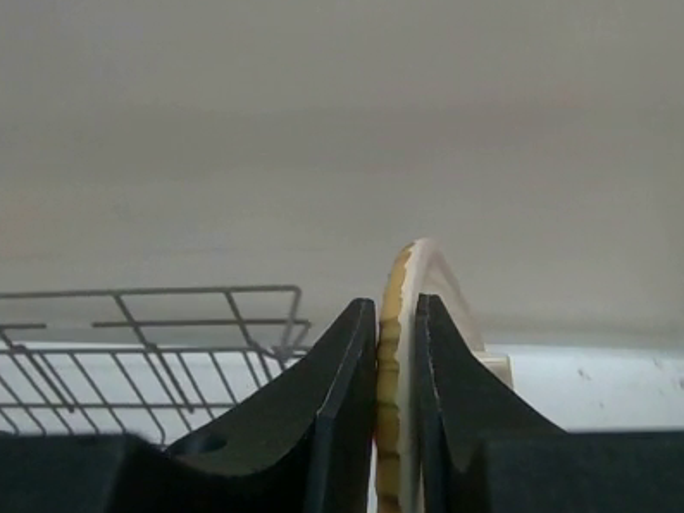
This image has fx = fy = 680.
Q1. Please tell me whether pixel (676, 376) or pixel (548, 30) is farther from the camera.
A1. I'd go with pixel (676, 376).

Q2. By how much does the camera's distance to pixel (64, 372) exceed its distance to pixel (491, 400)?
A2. Roughly 72.2 cm farther from the camera.

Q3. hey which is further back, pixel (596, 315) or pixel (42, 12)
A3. Pixel (596, 315), I'd say.

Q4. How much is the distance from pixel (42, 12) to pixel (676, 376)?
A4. Around 68.3 cm, point to point.

